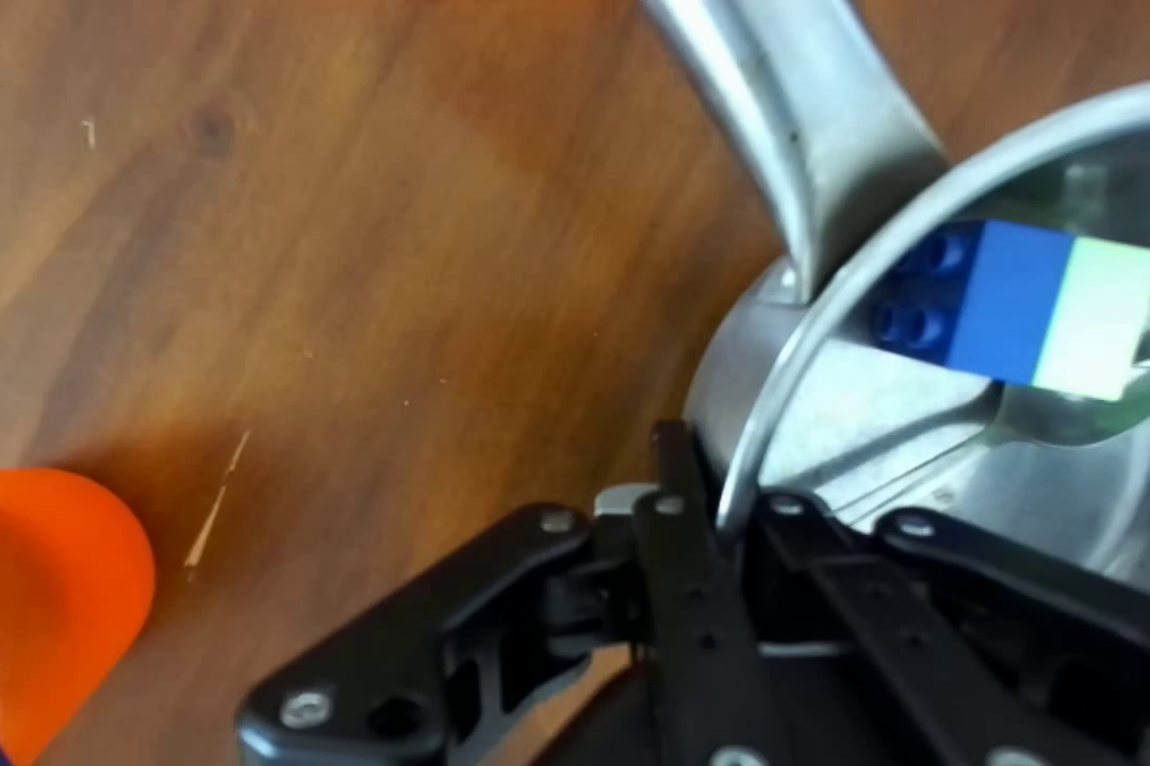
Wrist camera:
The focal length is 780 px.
Measured along its longest side, the light green block is about 26 millimeters.
Width-wise, the light green block comes in at 15 millimeters.
